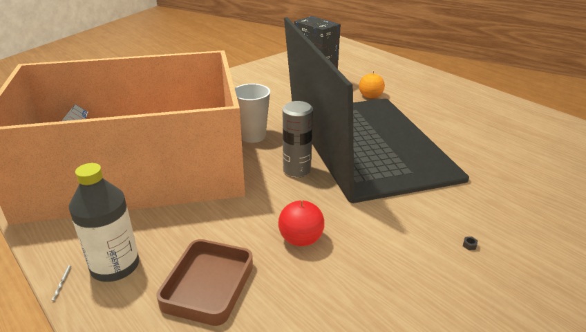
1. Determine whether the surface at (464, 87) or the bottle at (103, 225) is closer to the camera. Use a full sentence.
Measured from the camera, the closer of the surface at (464, 87) and the bottle at (103, 225) is the bottle at (103, 225).
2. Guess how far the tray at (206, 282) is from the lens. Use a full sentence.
The camera is separated from the tray at (206, 282) by 65.0 cm.
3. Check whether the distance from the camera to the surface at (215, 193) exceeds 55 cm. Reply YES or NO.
YES
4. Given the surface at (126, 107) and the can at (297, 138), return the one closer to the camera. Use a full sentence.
Measured from the camera, the closer of the surface at (126, 107) and the can at (297, 138) is the can at (297, 138).
